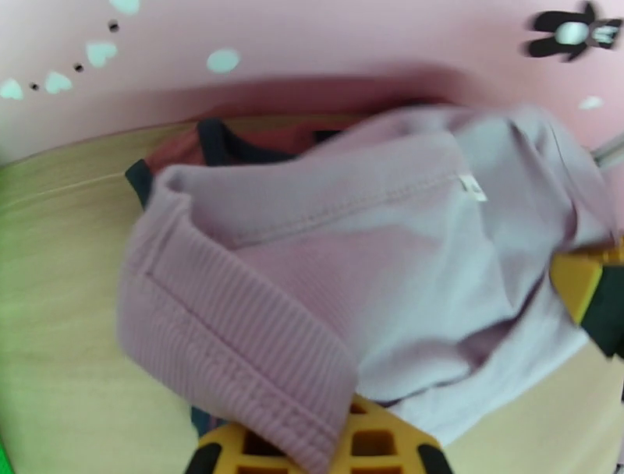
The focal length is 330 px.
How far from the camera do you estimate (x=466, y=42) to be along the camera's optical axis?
7.91 inches

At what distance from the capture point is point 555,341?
14.8 centimetres

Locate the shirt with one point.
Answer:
[405, 257]

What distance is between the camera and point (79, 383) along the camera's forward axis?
178 mm

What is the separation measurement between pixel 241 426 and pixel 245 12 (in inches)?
8.13

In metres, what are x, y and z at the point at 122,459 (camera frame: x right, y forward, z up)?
(-0.148, 0.170, -0.165)

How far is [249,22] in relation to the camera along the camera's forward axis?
0.166m

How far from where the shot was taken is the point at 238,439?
0.062 m

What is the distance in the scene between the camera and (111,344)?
0.636ft

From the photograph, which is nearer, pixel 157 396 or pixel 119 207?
pixel 157 396

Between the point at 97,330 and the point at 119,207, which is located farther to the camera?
the point at 119,207

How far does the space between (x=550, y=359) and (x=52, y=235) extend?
1.206ft

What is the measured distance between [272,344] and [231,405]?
0.016 metres

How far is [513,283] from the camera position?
147 millimetres

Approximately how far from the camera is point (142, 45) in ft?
0.513

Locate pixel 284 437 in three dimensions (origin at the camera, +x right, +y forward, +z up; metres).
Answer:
(-0.006, 0.057, -0.039)

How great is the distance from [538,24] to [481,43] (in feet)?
0.201

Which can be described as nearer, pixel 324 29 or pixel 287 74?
pixel 324 29
